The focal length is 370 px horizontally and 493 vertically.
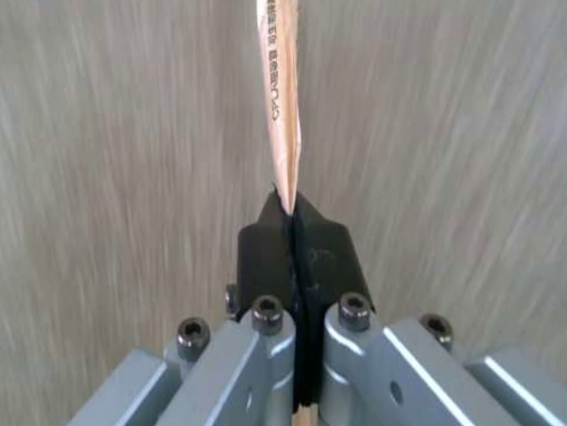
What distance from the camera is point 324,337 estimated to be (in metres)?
0.102

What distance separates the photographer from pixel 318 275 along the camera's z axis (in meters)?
0.108

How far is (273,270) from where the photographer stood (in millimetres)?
109

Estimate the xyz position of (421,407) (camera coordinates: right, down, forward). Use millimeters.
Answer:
(27, 29, 75)

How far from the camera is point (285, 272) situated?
0.109 metres

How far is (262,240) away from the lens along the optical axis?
11.8cm

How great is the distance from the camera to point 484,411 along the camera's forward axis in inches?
2.65

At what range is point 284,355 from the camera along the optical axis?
90 mm

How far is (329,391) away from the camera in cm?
9.9

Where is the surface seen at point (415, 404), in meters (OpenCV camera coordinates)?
(0.026, 0.029, 0.076)

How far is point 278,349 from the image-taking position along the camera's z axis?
0.089m

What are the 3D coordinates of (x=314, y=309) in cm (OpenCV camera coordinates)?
(0.8, 2.0, 10.2)
